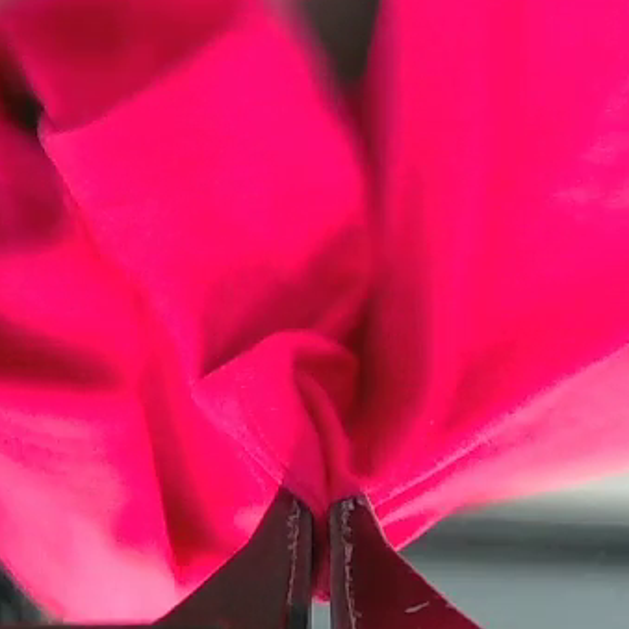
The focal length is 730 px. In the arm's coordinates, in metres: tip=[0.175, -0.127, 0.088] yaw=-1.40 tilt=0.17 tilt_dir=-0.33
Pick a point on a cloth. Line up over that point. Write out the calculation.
Cloth: at (587, 240)
Where the gripper would land: (302, 291)
Error right in the image ≈ 0.070 m
Error up in the image ≈ 0.024 m
Image right, in the arm's axes = (cos(yaw), sin(yaw)) = (cos(-1.40), sin(-1.40)) = (0.170, -0.985)
Image up, in the arm's axes = (-sin(yaw), cos(yaw)) = (0.985, 0.170)
Move = error right · image right + error up · image up = 0.070 · (0.170, -0.985) + 0.024 · (0.985, 0.170) = (0.036, -0.065) m
Target = tip + move = (0.175, -0.127) + (0.036, -0.065) = (0.211, -0.192) m
Distance to move = √(0.036² + (-0.065)²) = 0.074 m
Lined up before moving (within 0.02 m)? 0.074 ≥ 0.02, so no
